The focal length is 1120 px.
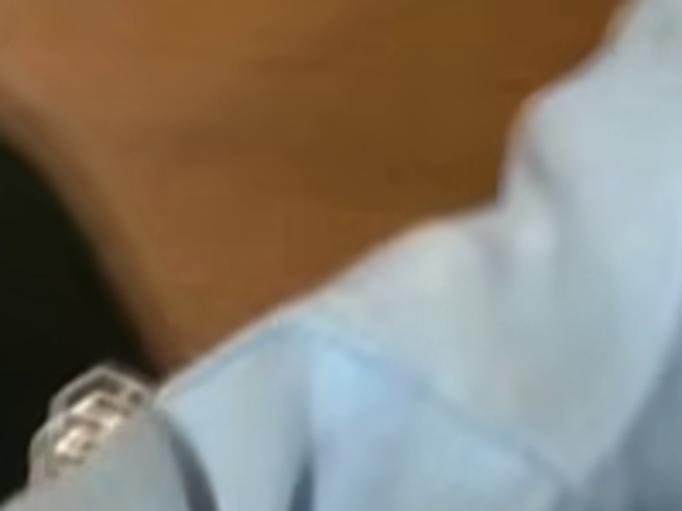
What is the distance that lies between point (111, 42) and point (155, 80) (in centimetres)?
1.1

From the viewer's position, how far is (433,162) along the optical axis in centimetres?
22.2

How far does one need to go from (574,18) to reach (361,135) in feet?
0.161

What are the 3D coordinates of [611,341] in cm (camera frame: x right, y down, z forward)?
(4.7, 1.5, 20.5)

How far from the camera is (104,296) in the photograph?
0.204 meters

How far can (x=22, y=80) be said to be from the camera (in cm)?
21.0

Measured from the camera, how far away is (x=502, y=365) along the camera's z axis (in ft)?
0.655

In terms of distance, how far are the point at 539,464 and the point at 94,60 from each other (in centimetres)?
11.1

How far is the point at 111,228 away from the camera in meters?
0.208

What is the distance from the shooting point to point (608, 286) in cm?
20.6

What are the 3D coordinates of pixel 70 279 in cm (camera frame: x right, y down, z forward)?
(-5.0, 0.4, 20.2)

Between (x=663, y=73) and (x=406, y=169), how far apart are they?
49mm

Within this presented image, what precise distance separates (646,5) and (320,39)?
0.060 metres

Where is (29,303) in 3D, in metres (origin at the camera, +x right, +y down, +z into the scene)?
(-0.057, 0.009, 0.197)

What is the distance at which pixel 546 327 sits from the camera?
0.664ft

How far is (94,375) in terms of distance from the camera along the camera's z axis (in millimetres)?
198

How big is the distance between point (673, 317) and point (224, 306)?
8.0 centimetres

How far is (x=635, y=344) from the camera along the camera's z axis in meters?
0.206
